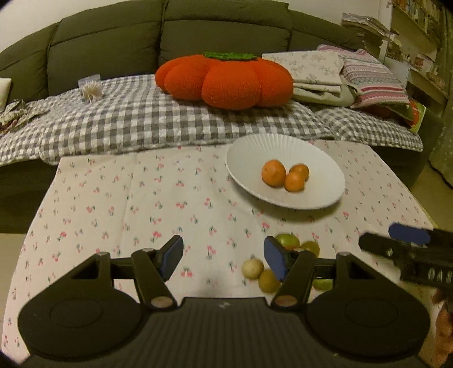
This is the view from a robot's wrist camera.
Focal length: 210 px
Ignoring how they appear in the image, which is smaller: the small pale fruit @ <252, 269> or the orange pumpkin cushion @ <230, 85>?
Answer: The small pale fruit
Does the small orange fruit @ <272, 171> have a width below 0.02 metres? Return a boolean.
Answer: False
When the cherry-print cloth @ <121, 205> is moved to the small pale fruit @ <252, 269>, does it go right or left in the photo?
Answer: Right
Keeping the small orange fruit @ <272, 171> where it is, which way must the cherry-print cloth @ <121, 205> be moved to reach it, right or left?
Answer: Right
